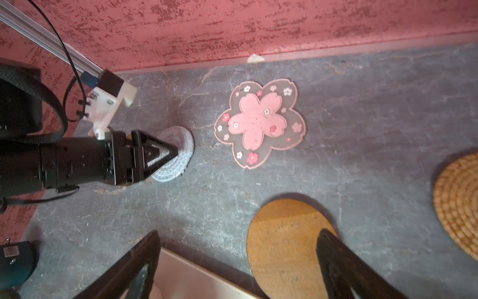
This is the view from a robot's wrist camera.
Horizontal alignment with the pink flower coaster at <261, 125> requires moving which way, left or right? -> In this image, the pink flower coaster sits on the gripper's right.
Along the approach direction, how far is the pink flower coaster past the fingertips? -> The approach-axis offset between the TCP and the pink flower coaster is 20.1cm.
is the brown disc at <287, 224> more right than the gripper fingers
Yes or no? -> Yes
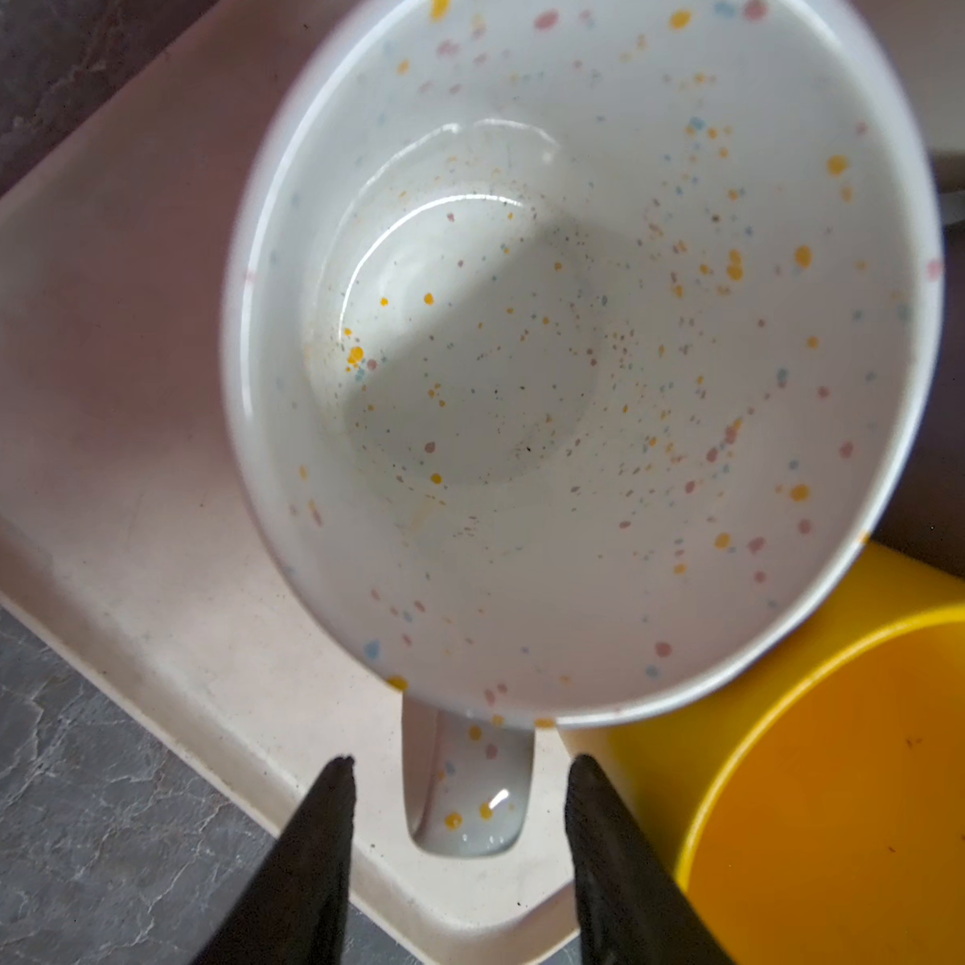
Horizontal alignment with the speckled cup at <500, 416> requires moving which way, left or right? -> In this image, the speckled cup sits on the gripper's right.
Along the approach direction, how far is the speckled cup past the fingertips? -> The approach-axis offset between the TCP and the speckled cup is 6.6cm.
is the tray at <34, 376> more right than the gripper fingers
Yes or no? -> No
